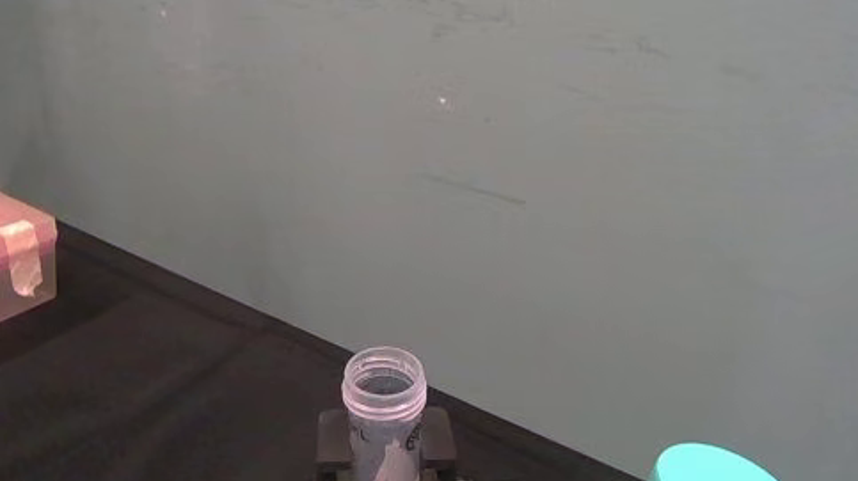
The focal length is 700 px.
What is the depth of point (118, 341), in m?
0.397
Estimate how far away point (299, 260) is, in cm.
89.1
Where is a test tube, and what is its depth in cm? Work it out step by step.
Pixel: (384, 380)
Edge pixels: (354, 460), (420, 460)
Span in pixels = 420 - 354 = 66 px
True span: about 1.4 cm
Depth = focal length * true span / span in pixels = 700 * 1.4 / 66 = 14.8 cm
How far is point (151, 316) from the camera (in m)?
0.422
